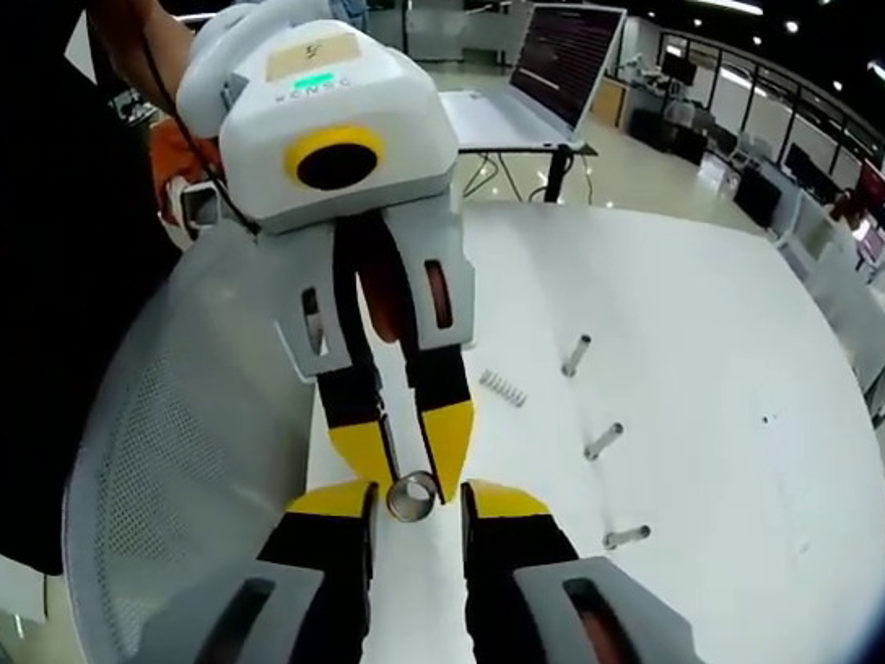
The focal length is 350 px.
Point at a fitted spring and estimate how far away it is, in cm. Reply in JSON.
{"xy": [490, 380], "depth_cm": 33.6}
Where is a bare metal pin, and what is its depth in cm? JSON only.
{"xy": [591, 453], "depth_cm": 27.5}
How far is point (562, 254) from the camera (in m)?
0.47
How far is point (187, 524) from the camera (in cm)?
21.0
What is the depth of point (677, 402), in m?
0.31
